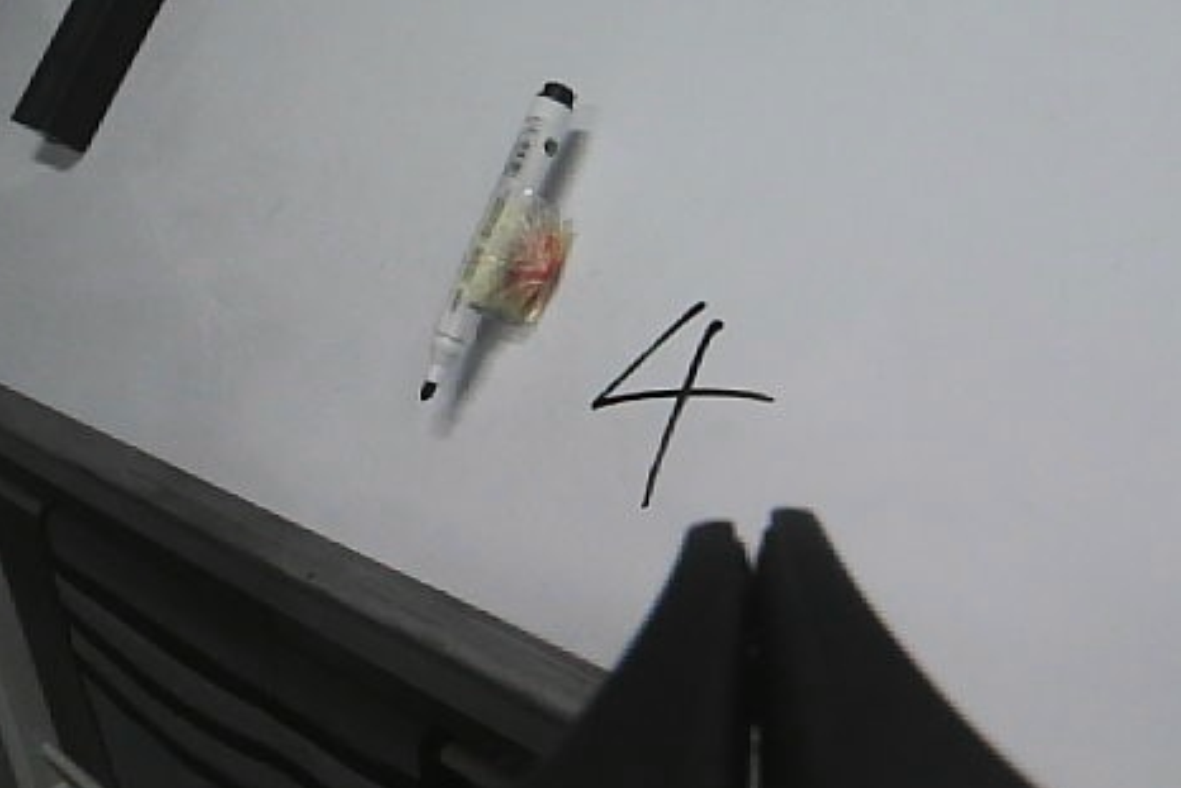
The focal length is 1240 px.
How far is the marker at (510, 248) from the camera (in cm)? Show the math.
Real span ≈ 3.3 cm
Endpoints: (475, 235), (557, 267)
Span in the image = √((557 − 475)² + (267 − 235)²) = 88 px
Depth = focal length × real span / span in the image = 1240 × 3.3 / 88 = 46.5 cm
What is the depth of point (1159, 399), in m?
0.331
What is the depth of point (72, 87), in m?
0.722
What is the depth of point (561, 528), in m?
0.432
